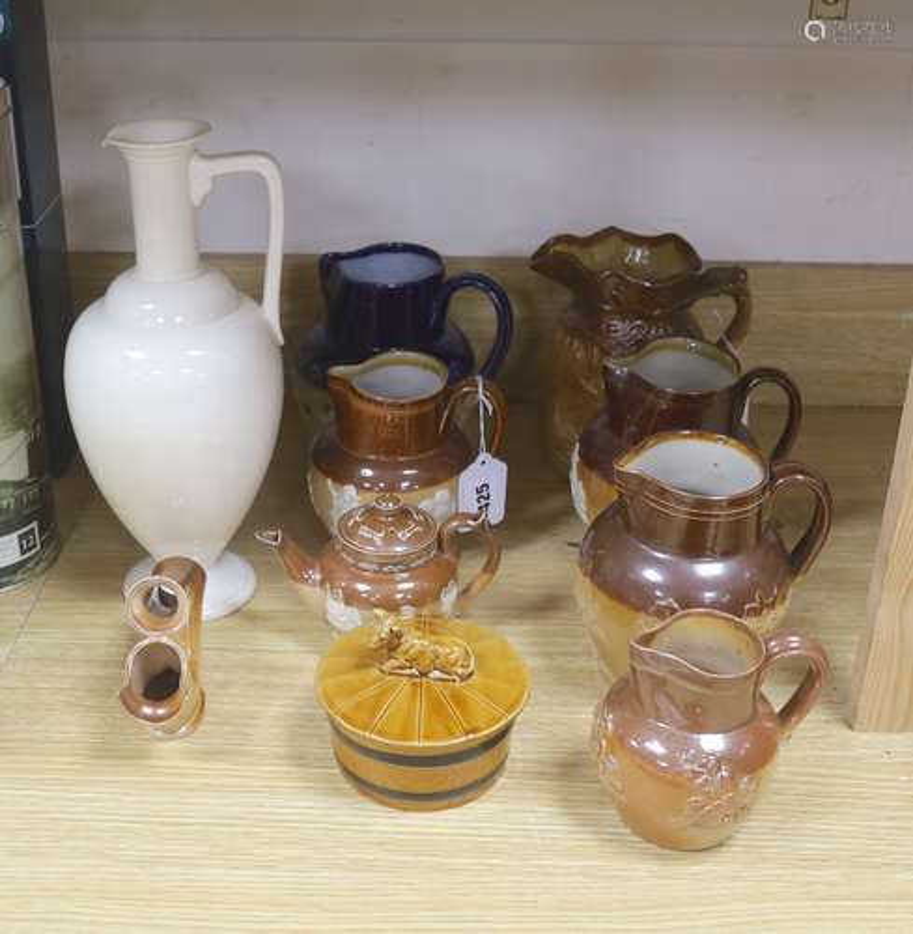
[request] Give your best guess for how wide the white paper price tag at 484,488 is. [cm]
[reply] Approx. 3.3 cm
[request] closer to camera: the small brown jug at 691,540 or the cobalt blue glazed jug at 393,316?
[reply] The small brown jug
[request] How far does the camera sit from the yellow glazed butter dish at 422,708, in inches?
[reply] Approx. 52.5 in
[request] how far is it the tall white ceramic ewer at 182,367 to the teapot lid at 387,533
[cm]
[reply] Approx. 17.2 cm
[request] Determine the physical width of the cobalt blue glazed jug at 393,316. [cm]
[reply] Approx. 15.1 cm
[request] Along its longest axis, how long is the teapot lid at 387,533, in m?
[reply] Approx. 0.065 m
